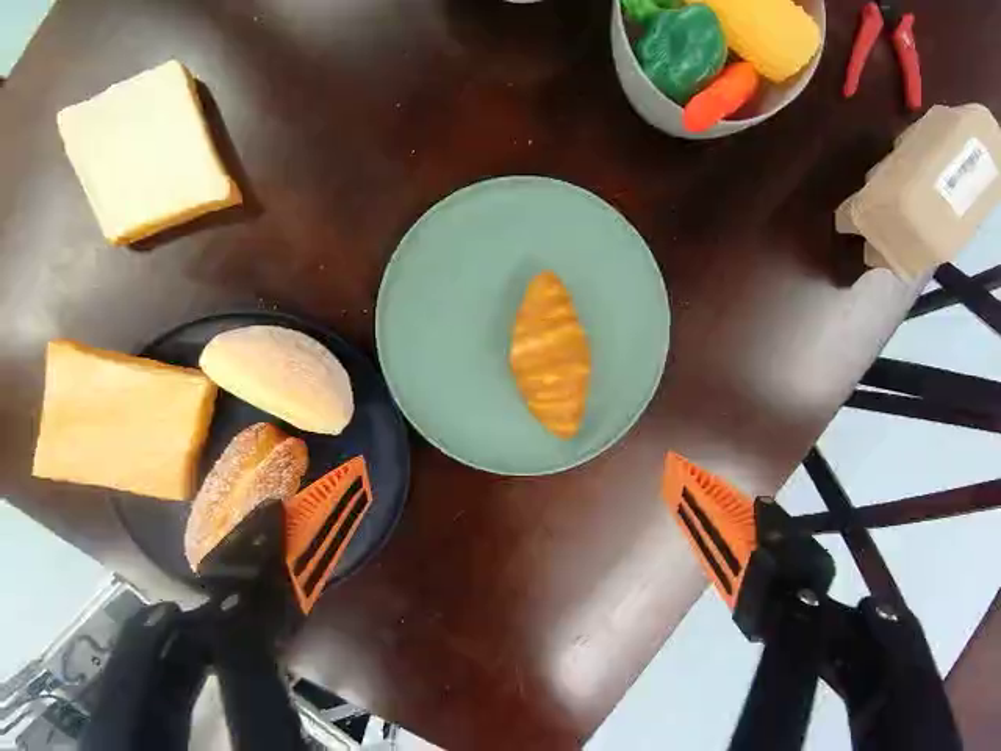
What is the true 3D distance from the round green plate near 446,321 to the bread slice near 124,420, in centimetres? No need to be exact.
approx. 26 centimetres
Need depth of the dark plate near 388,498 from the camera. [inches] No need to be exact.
approx. 13 inches
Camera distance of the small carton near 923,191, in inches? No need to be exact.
approx. 11 inches
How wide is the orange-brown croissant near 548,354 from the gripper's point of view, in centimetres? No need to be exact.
approx. 7 centimetres
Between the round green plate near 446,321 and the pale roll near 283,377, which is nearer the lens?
the pale roll
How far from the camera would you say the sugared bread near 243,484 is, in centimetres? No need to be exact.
approx. 28 centimetres
